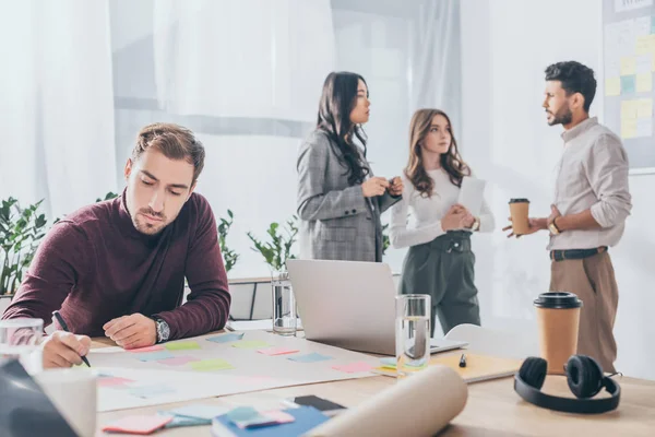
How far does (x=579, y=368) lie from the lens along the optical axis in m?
1.03

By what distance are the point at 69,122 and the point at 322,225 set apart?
1.42 m

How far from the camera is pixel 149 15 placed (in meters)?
3.66

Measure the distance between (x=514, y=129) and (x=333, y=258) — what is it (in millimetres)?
1778

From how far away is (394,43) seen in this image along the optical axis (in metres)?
4.47

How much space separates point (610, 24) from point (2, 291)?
3132 millimetres

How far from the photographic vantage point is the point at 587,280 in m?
2.95

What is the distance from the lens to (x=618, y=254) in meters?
3.52

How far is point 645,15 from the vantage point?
3.36 m

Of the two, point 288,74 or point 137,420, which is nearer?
point 137,420

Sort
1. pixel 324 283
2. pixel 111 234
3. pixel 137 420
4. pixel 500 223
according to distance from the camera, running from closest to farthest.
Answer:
pixel 137 420, pixel 324 283, pixel 111 234, pixel 500 223

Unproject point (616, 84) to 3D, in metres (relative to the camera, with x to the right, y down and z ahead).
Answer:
(1.44, -0.67, 3.49)

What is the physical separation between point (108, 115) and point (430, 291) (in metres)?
1.81

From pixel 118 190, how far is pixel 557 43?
250 centimetres

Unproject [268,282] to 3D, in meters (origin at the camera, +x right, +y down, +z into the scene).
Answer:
(-0.31, 0.34, 3.71)

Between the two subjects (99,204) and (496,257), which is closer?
(99,204)

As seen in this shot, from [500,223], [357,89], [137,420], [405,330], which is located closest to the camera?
[137,420]

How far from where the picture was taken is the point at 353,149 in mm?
2969

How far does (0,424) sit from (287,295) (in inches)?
43.5

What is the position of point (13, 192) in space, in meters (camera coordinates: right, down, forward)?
(-1.47, -0.12, 3.28)

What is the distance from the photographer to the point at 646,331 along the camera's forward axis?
3412 millimetres

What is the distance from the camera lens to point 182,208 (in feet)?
6.52

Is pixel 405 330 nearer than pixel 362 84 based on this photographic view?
Yes
